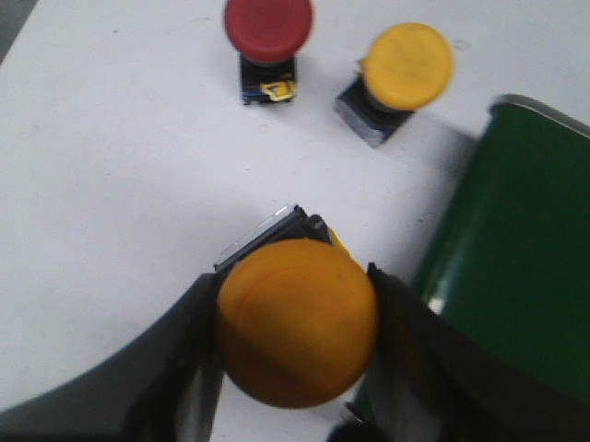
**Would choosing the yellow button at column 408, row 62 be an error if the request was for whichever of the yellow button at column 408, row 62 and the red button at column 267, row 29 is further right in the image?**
No

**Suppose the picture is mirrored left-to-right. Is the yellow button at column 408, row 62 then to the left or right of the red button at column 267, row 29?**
Left

